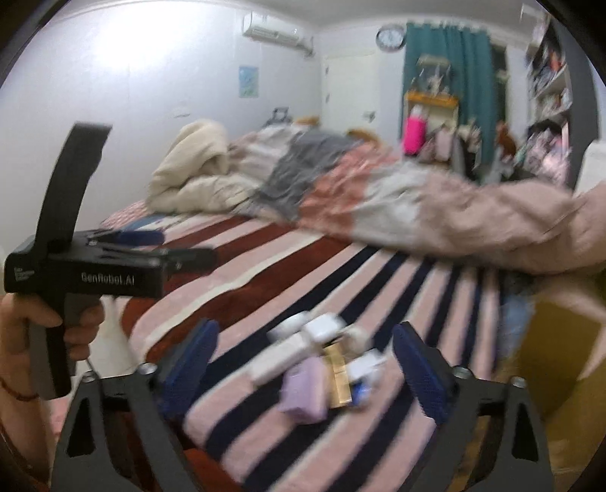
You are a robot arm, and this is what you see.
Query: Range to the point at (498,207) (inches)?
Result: 14.9 in.
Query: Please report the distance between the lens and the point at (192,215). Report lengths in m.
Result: It's 0.703 m away.
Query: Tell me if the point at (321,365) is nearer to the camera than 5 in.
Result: Nope
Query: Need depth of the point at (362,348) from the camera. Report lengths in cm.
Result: It's about 27.9 cm away.
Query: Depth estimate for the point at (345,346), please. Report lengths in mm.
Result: Approximately 298 mm.
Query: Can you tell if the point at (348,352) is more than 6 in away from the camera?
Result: Yep
